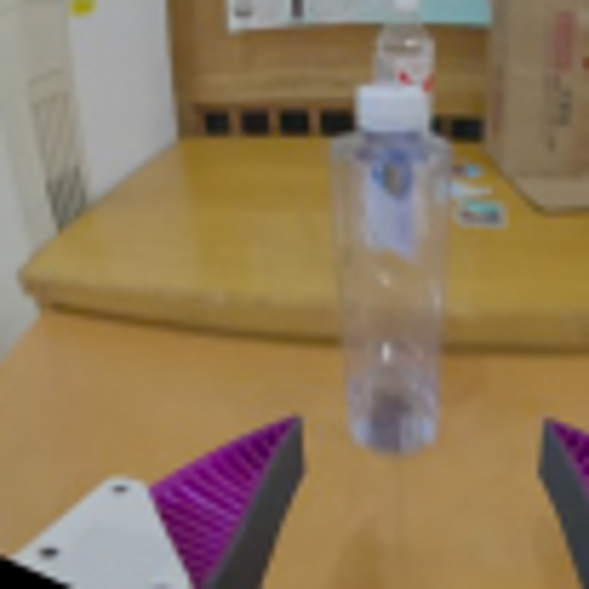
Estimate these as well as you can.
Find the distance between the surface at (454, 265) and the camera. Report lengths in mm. 429 millimeters
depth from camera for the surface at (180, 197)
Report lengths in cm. 62.0 centimeters
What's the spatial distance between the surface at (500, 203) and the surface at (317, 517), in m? 0.404 meters
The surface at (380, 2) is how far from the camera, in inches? 26.9 inches
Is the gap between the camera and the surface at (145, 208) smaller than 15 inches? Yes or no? No
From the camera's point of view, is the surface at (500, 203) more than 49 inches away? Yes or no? No
